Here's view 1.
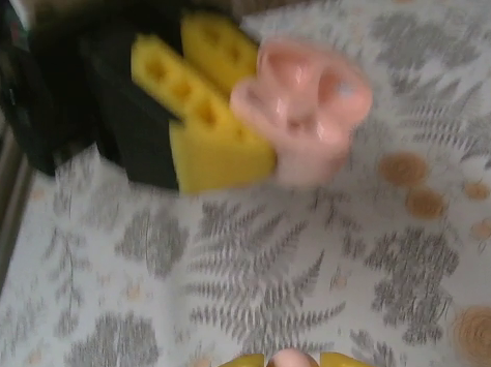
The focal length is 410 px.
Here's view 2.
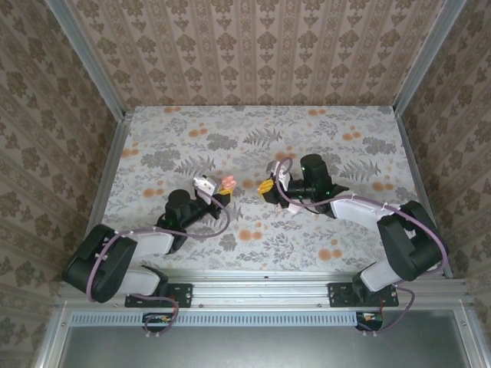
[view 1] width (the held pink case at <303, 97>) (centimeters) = 5
